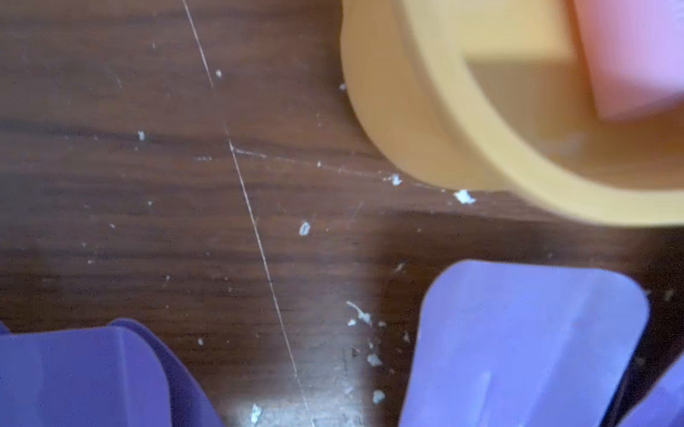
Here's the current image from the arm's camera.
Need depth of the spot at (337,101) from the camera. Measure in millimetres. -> 136 millimetres
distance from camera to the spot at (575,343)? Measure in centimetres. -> 15 centimetres
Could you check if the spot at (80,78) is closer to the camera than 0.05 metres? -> no
